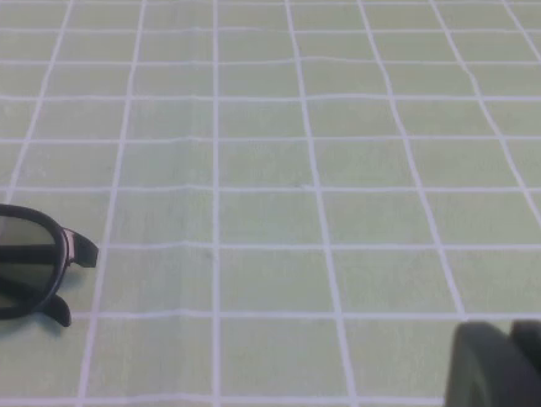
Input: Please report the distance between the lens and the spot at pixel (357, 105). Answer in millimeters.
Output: I'd say 437 mm.
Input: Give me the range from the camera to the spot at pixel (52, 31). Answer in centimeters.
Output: Roughly 48.1 cm.
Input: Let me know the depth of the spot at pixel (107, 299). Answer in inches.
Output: It's 12.3 in away.
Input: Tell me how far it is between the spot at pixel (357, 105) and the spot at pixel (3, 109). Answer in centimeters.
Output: It comes to 19.9 cm.
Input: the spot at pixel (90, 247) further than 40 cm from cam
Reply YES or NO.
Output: NO
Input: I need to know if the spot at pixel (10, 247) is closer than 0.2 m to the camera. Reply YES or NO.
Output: NO
